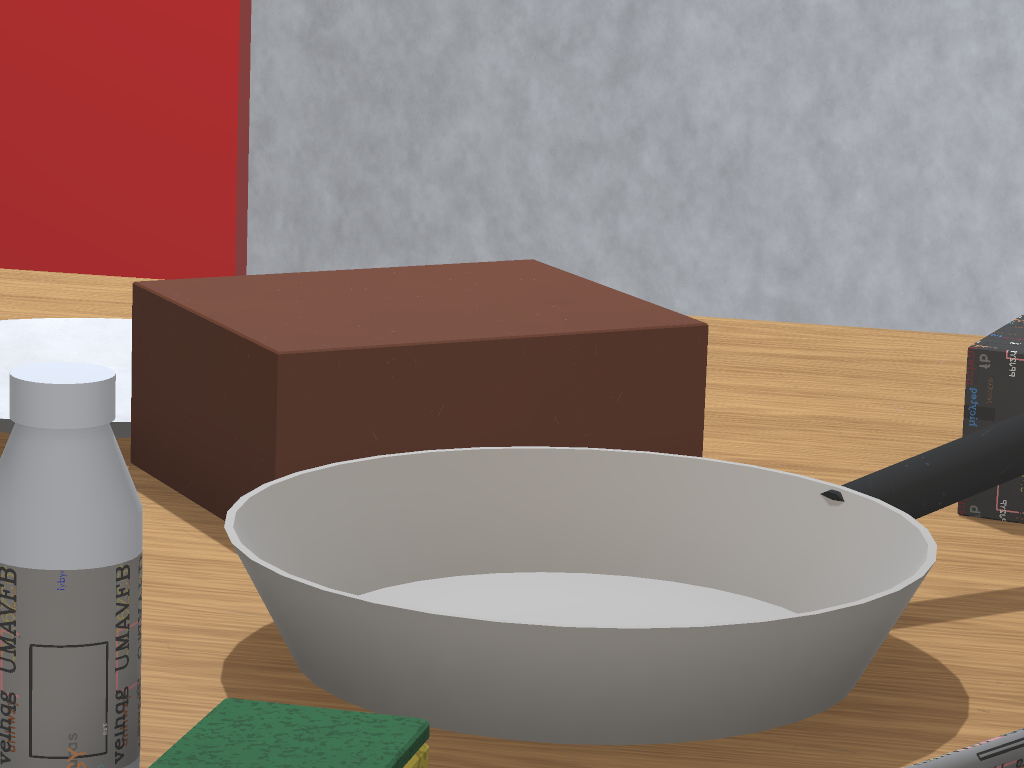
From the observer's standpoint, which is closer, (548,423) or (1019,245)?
(548,423)

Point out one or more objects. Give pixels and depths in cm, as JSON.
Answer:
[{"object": "bottle", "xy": [68, 576], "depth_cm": 95.7}]

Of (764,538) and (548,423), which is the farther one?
(548,423)

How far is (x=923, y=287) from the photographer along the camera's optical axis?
4.552m

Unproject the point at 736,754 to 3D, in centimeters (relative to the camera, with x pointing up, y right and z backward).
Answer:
(-11.5, 7.0, -105.9)

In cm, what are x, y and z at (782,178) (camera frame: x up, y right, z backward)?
(28.5, 37.5, -471.0)

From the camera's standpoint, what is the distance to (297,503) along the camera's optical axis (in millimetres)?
1200

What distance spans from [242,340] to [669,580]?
0.619 ft

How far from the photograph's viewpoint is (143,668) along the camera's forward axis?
3.694 feet

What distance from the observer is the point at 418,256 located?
17.298 ft

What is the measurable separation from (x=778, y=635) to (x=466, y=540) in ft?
0.709

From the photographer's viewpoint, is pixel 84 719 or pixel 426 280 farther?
pixel 426 280

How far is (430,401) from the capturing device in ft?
4.240

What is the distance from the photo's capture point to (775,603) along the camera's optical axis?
1.213m

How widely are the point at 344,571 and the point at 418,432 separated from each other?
10.2 cm

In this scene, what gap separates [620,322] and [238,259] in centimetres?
166.0

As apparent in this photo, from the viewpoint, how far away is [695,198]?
483.3cm

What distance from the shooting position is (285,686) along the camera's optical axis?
111.2 centimetres
